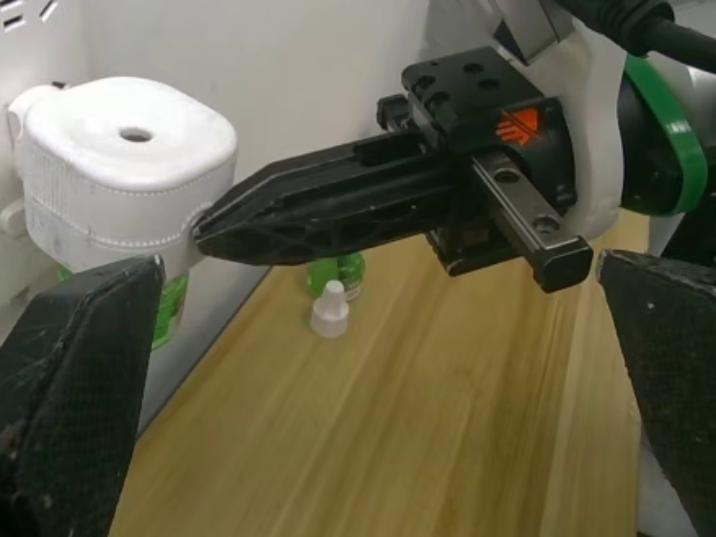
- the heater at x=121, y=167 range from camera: 0.16 m
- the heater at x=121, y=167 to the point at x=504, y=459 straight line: 0.31 m
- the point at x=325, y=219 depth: 0.17 m
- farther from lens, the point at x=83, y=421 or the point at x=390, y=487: the point at x=390, y=487
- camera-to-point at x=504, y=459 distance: 0.40 m
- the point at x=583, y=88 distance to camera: 0.16 m
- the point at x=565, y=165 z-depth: 0.17 m
